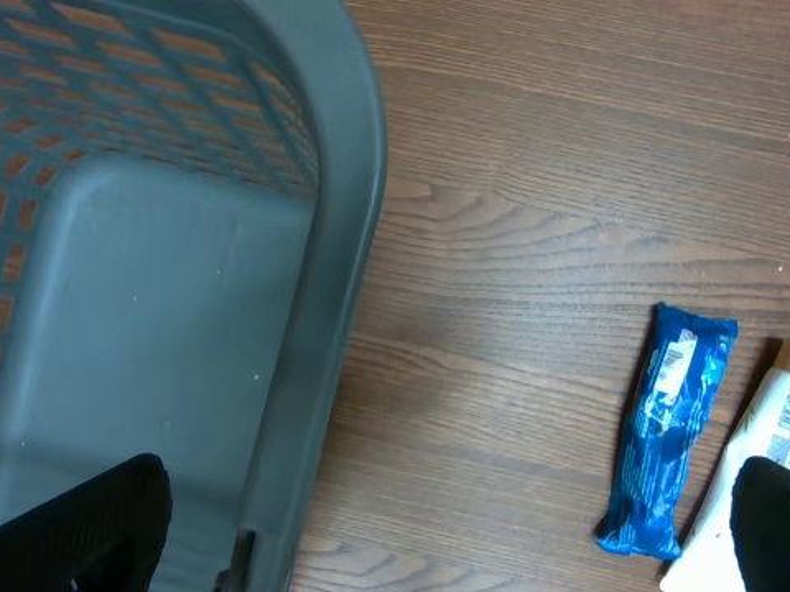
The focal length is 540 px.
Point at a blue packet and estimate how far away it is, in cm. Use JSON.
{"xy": [680, 377], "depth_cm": 38.2}
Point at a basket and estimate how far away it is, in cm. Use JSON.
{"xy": [88, 115], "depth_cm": 31.7}
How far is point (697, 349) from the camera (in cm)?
38.3
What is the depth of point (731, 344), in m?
0.387
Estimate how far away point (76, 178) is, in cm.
40.2
